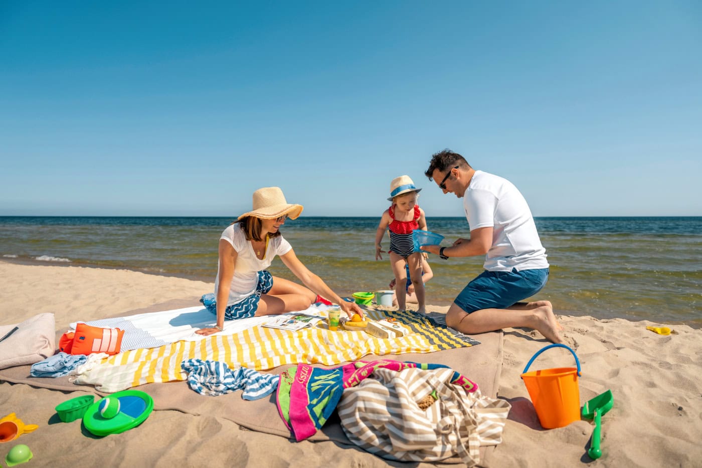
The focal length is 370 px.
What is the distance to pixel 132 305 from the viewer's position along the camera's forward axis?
5.57 meters

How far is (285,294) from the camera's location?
16.3 ft

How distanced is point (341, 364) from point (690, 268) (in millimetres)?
10380

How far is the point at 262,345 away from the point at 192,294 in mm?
3281

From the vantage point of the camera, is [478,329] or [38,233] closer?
[478,329]

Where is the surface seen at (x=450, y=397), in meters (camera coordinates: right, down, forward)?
(0.63, 1.03, 2.33)

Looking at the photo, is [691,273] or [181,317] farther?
[691,273]

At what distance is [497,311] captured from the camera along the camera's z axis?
12.9 ft

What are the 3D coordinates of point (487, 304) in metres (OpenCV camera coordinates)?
(1.46, 0.76, 3.95)

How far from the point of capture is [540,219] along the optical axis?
2443 inches

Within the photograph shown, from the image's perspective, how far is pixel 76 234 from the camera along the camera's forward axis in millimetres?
21844

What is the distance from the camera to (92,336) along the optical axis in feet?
11.1

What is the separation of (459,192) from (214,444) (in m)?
3.24

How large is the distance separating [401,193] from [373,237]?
17399 millimetres

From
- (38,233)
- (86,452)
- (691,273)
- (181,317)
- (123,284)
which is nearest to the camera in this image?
(86,452)

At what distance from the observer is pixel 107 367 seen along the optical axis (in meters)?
3.11

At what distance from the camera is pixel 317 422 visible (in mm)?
2332

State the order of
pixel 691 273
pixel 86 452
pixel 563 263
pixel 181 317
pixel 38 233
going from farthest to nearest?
pixel 38 233
pixel 563 263
pixel 691 273
pixel 181 317
pixel 86 452

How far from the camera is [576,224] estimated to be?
3822 centimetres

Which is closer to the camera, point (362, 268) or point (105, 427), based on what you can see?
point (105, 427)

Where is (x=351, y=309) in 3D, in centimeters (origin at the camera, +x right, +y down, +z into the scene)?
(0, 85, 414)

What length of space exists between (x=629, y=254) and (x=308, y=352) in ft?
42.6

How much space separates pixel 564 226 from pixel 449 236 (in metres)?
14.5
